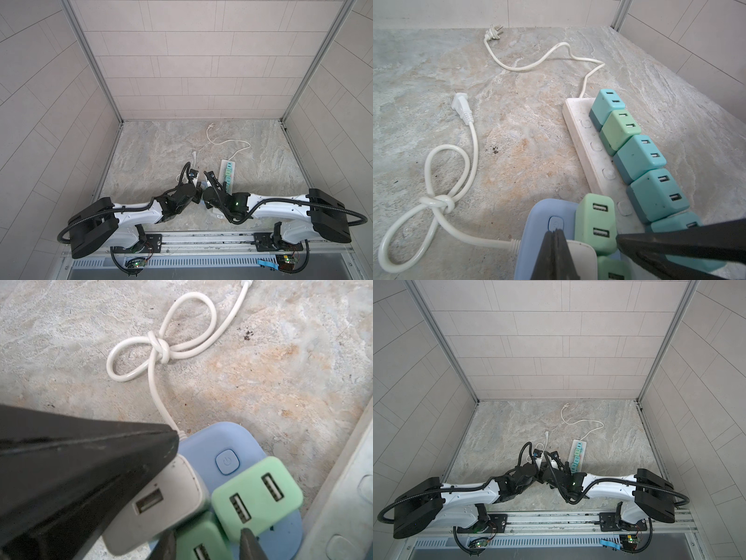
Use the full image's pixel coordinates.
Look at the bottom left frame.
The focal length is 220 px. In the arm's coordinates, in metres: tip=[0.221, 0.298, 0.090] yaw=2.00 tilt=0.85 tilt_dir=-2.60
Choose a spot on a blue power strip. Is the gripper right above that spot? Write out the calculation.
Blue power strip: at (239, 445)
Where the gripper would land: (206, 539)
Gap right in the picture ≈ 0.017 m
Gap up in the picture ≈ 0.046 m
Picture right, in the arm's axes = (cos(yaw), sin(yaw)) = (cos(2.00), sin(2.00)) = (-0.416, 0.909)
Picture up, in the arm's axes = (-sin(yaw), cos(yaw)) = (-0.909, -0.416)
Move = gap right · picture right + gap up · picture up = 0.017 · (-0.416, 0.909) + 0.046 · (-0.909, -0.416) = (-0.049, -0.004) m
New position = tip + move = (0.221, 0.298) + (-0.049, -0.004) = (0.172, 0.294) m
Length of the move = √((-0.049)² + (-0.004)²) = 0.049 m
Lined up (within 0.02 m)? 0.049 ≥ 0.02, so no
